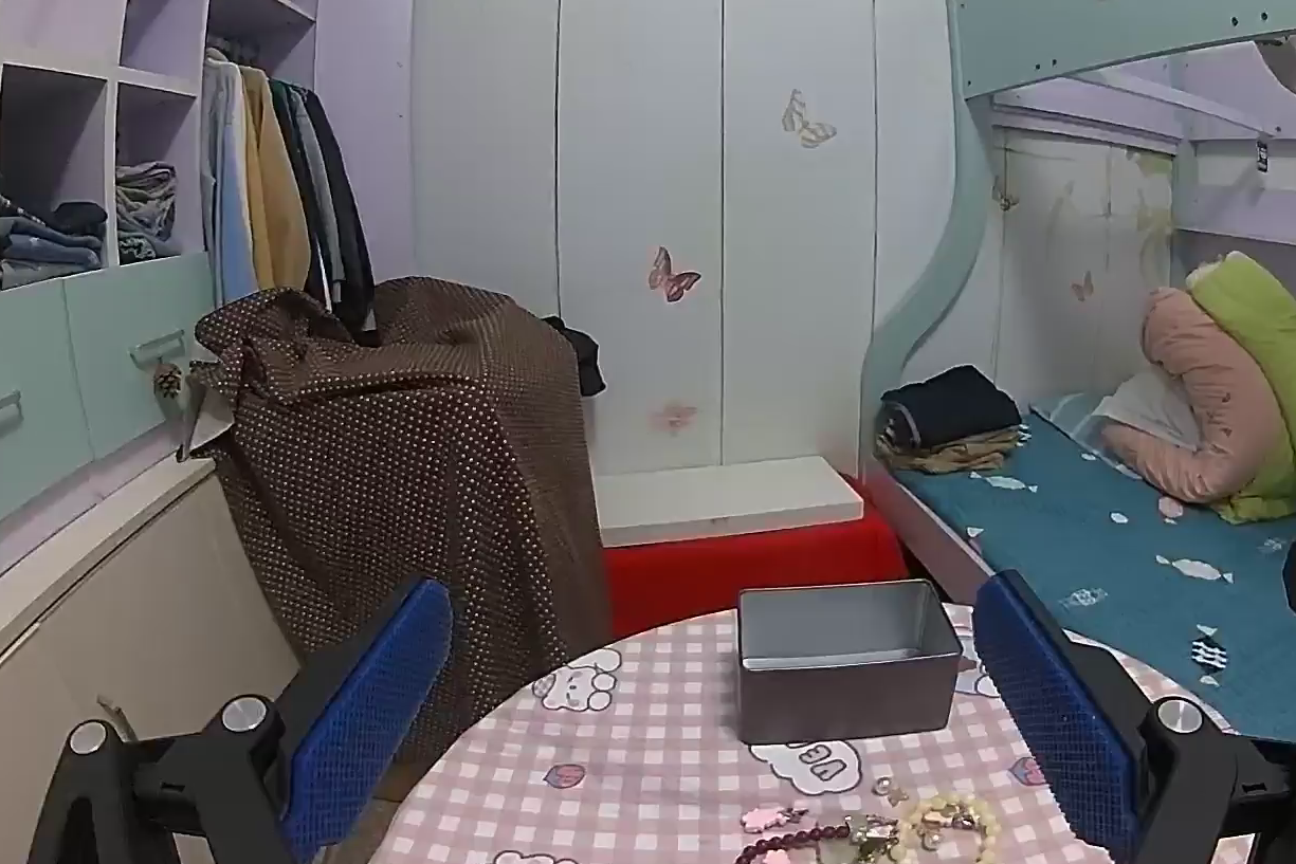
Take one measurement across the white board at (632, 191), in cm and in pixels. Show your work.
True span ≈ 39.2 cm
Edge pixels: (559, 191), (719, 191)
Span in pixels = 719 − 559 = 160 px
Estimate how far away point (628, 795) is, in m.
0.352
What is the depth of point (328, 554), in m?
0.846
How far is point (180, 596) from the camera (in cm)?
61.2
